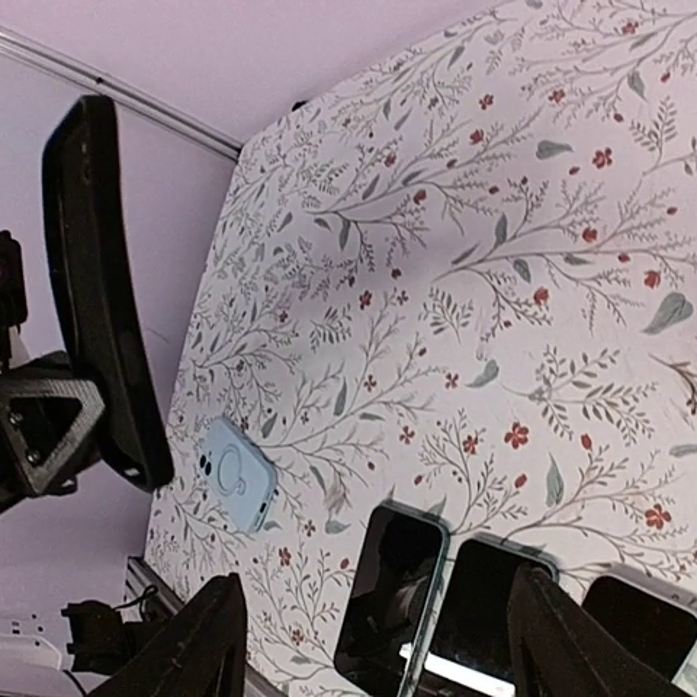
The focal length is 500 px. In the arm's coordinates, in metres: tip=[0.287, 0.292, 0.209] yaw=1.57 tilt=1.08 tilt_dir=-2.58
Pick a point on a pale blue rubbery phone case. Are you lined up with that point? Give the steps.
Pale blue rubbery phone case: at (240, 475)
Where the gripper would land if lowered vertically: (641, 542)
Error right in the picture ≈ -0.381 m
Error up in the picture ≈ 0.084 m
Picture right, in the arm's axes = (cos(yaw), sin(yaw)) = (cos(1.57), sin(1.57)) = (0.001, 1.000)
Picture up, in the arm's axes = (-sin(yaw), cos(yaw)) = (-1.000, 0.001)
Move = error right · picture right + error up · picture up = -0.381 · (0.001, 1.000) + 0.084 · (-1.000, 0.001) = (-0.084, -0.381) m
Target = tip + move = (0.287, 0.292) + (-0.084, -0.381) = (0.203, -0.089) m
Length of the move = √((-0.084)² + (-0.381)²) = 0.390 m
Lined up (within 0.02 m)? 0.390 ≥ 0.02, so no
